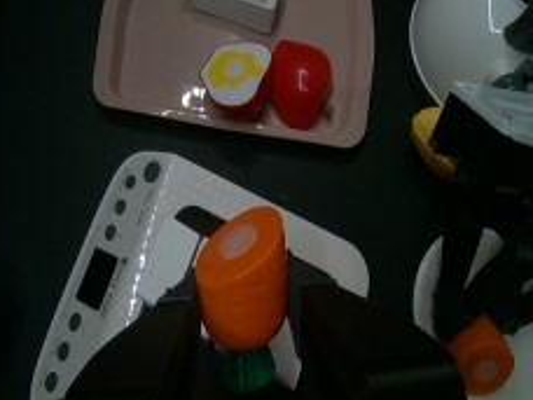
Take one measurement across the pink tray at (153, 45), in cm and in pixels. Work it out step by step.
Real size: about 22.8 cm
Opposite edges: (105, 10), (373, 52)
Size in pixels = sqrt((373 - 105)^2 + (52 - 10)^2) = 271 px
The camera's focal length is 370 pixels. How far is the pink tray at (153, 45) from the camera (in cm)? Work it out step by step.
Depth = focal length * real size / size in pixels = 370 * 22.8 / 271 = 31.1 cm
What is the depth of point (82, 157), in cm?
28.3
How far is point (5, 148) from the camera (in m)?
0.285
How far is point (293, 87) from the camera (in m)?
0.271
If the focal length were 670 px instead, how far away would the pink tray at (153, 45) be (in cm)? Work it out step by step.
Depth = focal length * real size / size in pixels = 670 * 22.8 / 271 = 56.4 cm
